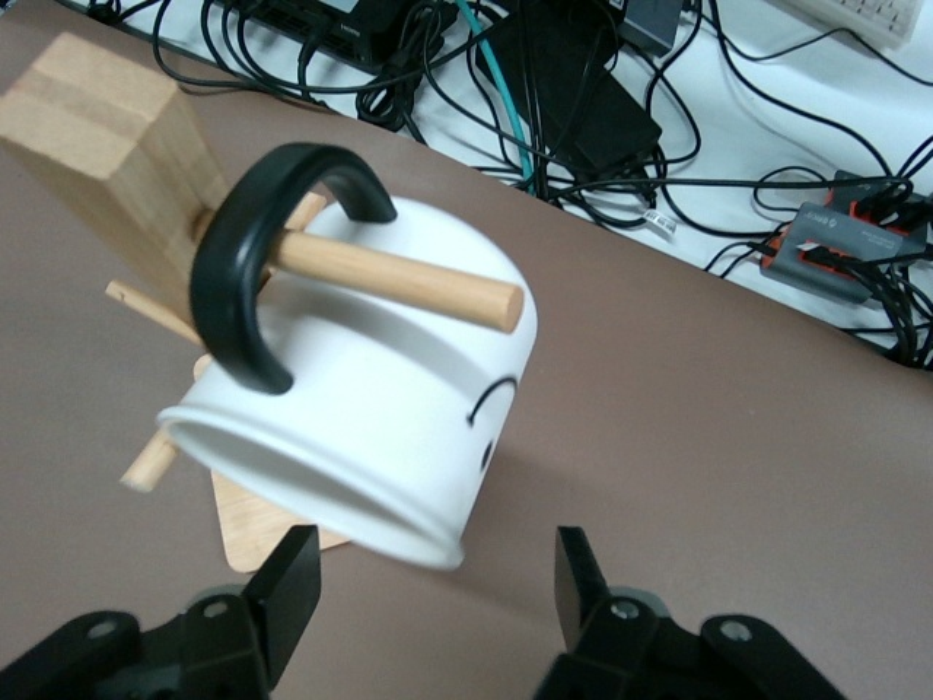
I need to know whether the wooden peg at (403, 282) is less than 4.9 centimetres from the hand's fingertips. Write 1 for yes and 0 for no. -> 0
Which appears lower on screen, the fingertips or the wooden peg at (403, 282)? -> the fingertips
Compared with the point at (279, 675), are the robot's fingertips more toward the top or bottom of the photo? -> top
